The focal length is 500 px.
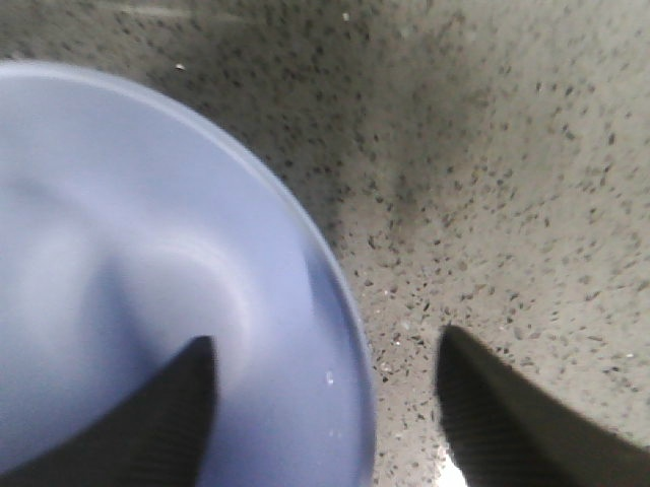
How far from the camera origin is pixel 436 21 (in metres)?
0.165

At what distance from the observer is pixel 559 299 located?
16.7 cm

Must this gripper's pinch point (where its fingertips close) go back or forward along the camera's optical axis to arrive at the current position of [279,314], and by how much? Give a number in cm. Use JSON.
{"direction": "forward", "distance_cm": 4.3}

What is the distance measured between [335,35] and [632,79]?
97 mm

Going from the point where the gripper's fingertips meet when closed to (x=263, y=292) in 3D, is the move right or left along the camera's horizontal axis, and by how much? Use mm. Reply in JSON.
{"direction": "left", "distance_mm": 22}

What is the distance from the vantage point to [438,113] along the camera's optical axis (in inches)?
6.58

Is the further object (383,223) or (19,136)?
(383,223)

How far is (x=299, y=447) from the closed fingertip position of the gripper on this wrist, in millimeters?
30

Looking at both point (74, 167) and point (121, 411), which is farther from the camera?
point (74, 167)

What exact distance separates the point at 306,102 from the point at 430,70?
0.043 m

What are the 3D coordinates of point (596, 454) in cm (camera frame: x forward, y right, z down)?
(6.6, 3.5, 2.9)

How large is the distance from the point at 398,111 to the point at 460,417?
10.0 centimetres

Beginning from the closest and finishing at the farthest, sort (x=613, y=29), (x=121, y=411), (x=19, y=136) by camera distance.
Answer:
(x=121, y=411)
(x=19, y=136)
(x=613, y=29)

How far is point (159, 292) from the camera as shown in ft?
0.563

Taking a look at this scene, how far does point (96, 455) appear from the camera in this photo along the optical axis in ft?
0.229

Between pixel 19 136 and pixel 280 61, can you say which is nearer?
pixel 19 136

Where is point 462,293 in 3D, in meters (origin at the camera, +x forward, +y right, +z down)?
(0.170, 0.046, 0.021)

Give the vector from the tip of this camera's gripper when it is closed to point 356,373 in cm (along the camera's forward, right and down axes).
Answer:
(-0.3, 0.6, 0.1)

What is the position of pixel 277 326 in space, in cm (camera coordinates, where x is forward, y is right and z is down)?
(16.0, -1.6, 3.0)

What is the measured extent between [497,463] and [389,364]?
0.266ft

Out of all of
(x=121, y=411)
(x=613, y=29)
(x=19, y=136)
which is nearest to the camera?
(x=121, y=411)

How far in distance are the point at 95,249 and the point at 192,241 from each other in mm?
32

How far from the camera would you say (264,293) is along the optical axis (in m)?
0.164

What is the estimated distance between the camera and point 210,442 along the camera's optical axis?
154 mm

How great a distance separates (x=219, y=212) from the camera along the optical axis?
160 mm

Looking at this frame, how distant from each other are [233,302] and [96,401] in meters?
0.053

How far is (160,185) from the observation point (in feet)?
0.504
